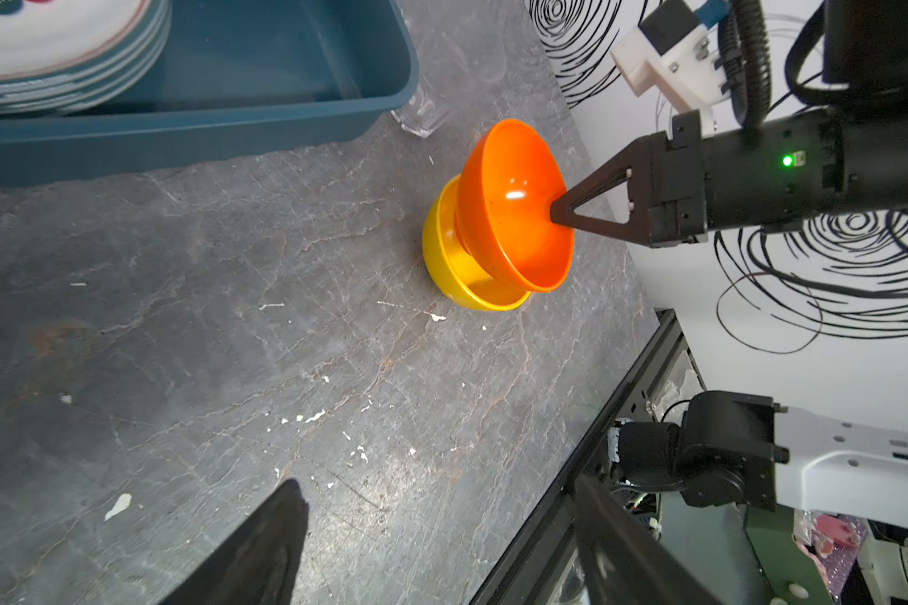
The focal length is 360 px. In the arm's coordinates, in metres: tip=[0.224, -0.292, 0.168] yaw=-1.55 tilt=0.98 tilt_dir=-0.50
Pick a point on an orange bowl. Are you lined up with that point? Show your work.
Orange bowl: at (511, 180)
Spot straight below the gripper: (278, 456)
Error right in the image ≈ 0.127 m
Error up in the image ≈ 0.185 m
Image right, in the arm's axes = (cos(yaw), sin(yaw)) = (cos(-1.55), sin(-1.55)) = (0.021, -1.000)
Image up, in the arm's axes = (-sin(yaw), cos(yaw)) = (1.000, 0.021)
Move = error right × image right + error up × image up = 0.127 × (0.021, -1.000) + 0.185 × (1.000, 0.021) = (0.188, -0.123) m
Target = tip + move = (0.224, -0.292) + (0.188, -0.123) = (0.412, -0.415) m
Length of the move = √(0.188² + (-0.123)²) = 0.225 m
Lined up (within 0.02 m)? 0.225 ≥ 0.02, so no
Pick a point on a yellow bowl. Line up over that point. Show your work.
Yellow bowl: at (461, 278)
Spot straight below the gripper: (278, 456)
Error right in the image ≈ 0.098 m
Error up in the image ≈ 0.111 m
Image right, in the arm's axes = (cos(yaw), sin(yaw)) = (cos(-1.55), sin(-1.55)) = (0.021, -1.000)
Image up, in the arm's axes = (-sin(yaw), cos(yaw)) = (1.000, 0.021)
Move = error right × image right + error up × image up = 0.098 × (0.021, -1.000) + 0.111 × (1.000, 0.021) = (0.113, -0.096) m
Target = tip + move = (0.224, -0.292) + (0.113, -0.096) = (0.337, -0.388) m
Length of the move = √(0.113² + (-0.096)²) = 0.148 m
Lined up already (within 0.02 m)? 0.148 ≥ 0.02, so no
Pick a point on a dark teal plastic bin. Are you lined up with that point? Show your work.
Dark teal plastic bin: at (282, 67)
Spot straight below the gripper: (278, 456)
Error right in the image ≈ -0.035 m
Error up in the image ≈ 0.262 m
Image right, in the arm's axes = (cos(yaw), sin(yaw)) = (cos(-1.55), sin(-1.55)) = (0.021, -1.000)
Image up, in the arm's axes = (-sin(yaw), cos(yaw)) = (1.000, 0.021)
Move = error right × image right + error up × image up = -0.035 × (0.021, -1.000) + 0.262 × (1.000, 0.021) = (0.261, 0.041) m
Target = tip + move = (0.224, -0.292) + (0.261, 0.041) = (0.485, -0.251) m
Length of the move = √(0.261² + 0.041²) = 0.264 m
Lined up (within 0.02 m)? 0.264 ≥ 0.02, so no
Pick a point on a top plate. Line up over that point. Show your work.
Top plate: at (19, 20)
Spot straight below the gripper: (278, 456)
Error right in the image ≈ -0.149 m
Error up in the image ≈ 0.187 m
Image right, in the arm's axes = (cos(yaw), sin(yaw)) = (cos(-1.55), sin(-1.55)) = (0.021, -1.000)
Image up, in the arm's axes = (-sin(yaw), cos(yaw)) = (1.000, 0.021)
Move = error right × image right + error up × image up = -0.149 × (0.021, -1.000) + 0.187 × (1.000, 0.021) = (0.184, 0.153) m
Target = tip + move = (0.224, -0.292) + (0.184, 0.153) = (0.408, -0.139) m
Length of the move = √(0.184² + 0.153²) = 0.239 m
Lined up already (within 0.02 m)? 0.239 ≥ 0.02, so no
